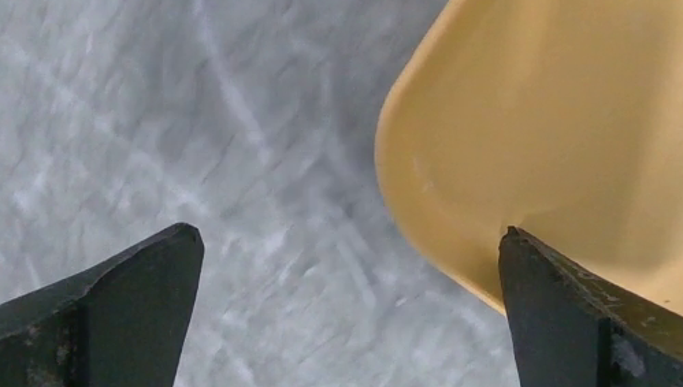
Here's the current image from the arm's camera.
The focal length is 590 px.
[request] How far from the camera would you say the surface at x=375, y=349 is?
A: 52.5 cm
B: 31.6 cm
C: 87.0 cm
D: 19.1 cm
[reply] D: 19.1 cm
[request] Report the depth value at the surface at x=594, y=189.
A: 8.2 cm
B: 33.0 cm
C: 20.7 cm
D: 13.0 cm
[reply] D: 13.0 cm
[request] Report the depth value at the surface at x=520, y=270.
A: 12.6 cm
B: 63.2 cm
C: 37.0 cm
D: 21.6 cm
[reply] A: 12.6 cm
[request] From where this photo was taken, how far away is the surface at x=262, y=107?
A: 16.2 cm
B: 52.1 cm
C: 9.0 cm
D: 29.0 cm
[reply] A: 16.2 cm
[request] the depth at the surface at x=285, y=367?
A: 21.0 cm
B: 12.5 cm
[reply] A: 21.0 cm
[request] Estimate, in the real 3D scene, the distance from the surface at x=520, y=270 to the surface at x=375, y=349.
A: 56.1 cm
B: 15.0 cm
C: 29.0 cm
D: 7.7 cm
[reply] D: 7.7 cm
